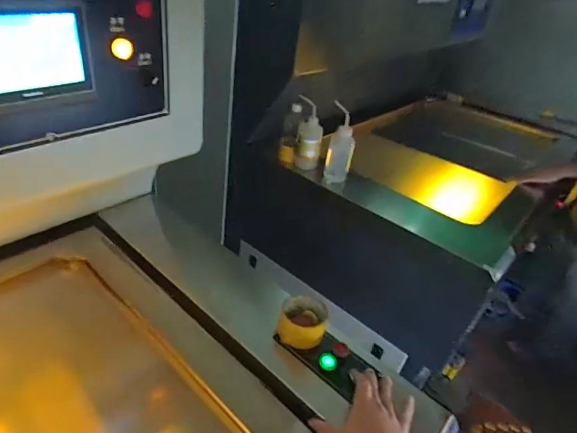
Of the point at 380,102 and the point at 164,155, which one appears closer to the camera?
the point at 164,155

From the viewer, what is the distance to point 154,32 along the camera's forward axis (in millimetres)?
625

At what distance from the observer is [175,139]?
80.5cm

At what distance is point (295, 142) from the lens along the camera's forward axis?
126.9cm

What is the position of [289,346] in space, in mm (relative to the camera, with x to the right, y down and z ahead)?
(0, 227, 697)

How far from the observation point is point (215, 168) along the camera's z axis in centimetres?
146.5

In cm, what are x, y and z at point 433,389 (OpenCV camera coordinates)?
(43.8, 52.5, 125.2)

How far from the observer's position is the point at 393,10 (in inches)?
57.50

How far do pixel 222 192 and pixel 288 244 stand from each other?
32.1 centimetres

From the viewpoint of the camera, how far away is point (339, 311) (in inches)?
52.73

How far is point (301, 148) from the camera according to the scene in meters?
1.267

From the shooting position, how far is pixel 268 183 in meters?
1.409

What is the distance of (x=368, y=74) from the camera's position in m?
1.721

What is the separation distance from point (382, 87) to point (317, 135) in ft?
2.292

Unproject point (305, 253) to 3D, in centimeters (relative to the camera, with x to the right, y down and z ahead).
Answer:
(5.8, 12.9, 140.8)

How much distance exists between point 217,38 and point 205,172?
1.545ft

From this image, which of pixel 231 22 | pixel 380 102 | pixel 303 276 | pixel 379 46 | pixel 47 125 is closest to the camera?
pixel 47 125

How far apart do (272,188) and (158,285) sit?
2.284ft

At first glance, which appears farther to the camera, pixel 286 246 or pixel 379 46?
pixel 379 46

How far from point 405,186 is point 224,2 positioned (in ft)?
4.368

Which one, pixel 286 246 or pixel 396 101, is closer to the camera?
pixel 286 246

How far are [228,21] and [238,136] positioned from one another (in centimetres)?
36.6

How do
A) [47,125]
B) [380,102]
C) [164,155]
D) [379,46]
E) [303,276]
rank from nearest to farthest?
[47,125]
[164,155]
[303,276]
[379,46]
[380,102]
